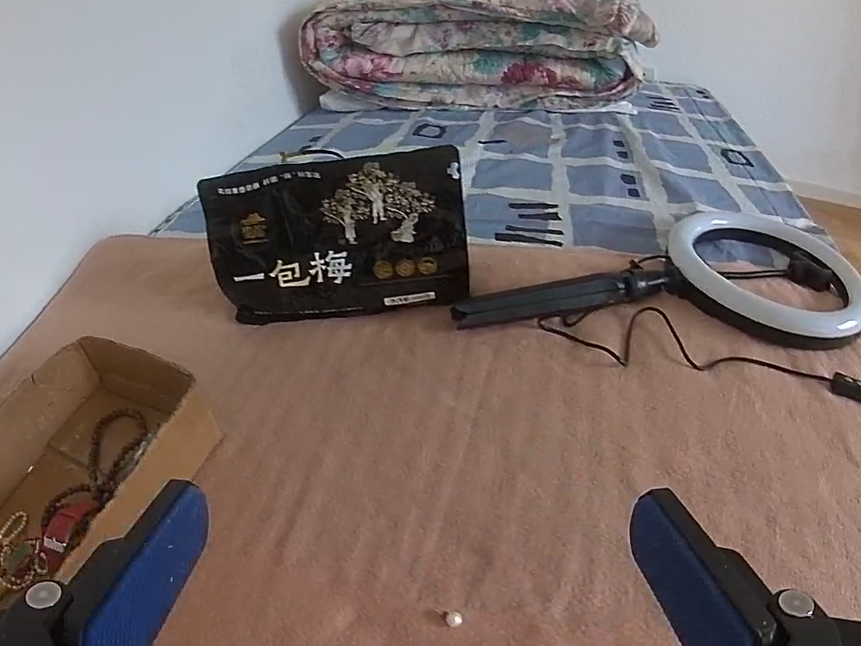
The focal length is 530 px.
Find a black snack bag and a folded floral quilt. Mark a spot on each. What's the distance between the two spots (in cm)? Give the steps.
Black snack bag: at (346, 251), depth ≈ 47.1 cm
Folded floral quilt: at (480, 34), depth ≈ 95.3 cm
Gap in the image plane ≈ 56.3 cm
Depth gap = 95.3 - 47.1 = 48.2 cm
Straight-line distance = sqrt(gap in the image plane^2 + depth gap^2) = sqrt(56.3^2 + 48.2^2) = 74.1 cm
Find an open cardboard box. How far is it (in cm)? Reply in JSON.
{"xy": [190, 415], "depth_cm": 34.6}
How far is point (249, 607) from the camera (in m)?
0.282
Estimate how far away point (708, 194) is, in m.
0.691
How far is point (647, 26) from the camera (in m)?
0.855
